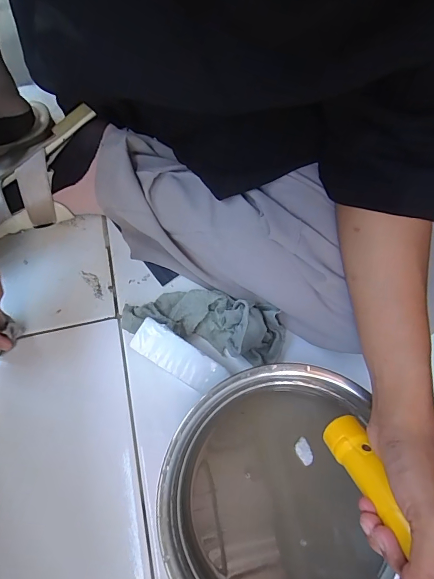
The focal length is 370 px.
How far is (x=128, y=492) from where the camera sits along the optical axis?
39.0 cm

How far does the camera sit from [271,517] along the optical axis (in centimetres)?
55.4

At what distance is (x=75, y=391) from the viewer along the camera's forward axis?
423mm

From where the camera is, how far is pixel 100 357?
434mm

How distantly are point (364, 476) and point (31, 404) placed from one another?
0.350 metres

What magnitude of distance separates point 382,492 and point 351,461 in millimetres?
30

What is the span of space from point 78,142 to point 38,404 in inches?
12.37

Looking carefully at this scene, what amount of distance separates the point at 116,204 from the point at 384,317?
31.5 cm

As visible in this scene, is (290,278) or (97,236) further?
(97,236)

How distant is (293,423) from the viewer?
0.607 m

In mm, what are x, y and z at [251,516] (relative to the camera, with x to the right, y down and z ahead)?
(53, 350, 564)

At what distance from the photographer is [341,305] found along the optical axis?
0.331 m

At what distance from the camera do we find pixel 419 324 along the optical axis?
0.283 metres

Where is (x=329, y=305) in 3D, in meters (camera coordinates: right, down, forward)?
(0.104, 0.015, 0.340)

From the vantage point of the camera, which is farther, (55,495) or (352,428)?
(55,495)

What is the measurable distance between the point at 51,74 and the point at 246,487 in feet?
2.197

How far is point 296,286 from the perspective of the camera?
1.164 ft

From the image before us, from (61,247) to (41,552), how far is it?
33.8 cm

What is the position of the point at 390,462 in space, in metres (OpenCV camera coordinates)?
(0.118, 0.118, 0.250)

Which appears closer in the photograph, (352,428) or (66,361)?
(352,428)

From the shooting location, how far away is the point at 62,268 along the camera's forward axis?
0.467m

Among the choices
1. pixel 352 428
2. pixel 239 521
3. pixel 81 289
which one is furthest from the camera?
pixel 239 521

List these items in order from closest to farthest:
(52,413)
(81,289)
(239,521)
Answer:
(52,413)
(81,289)
(239,521)
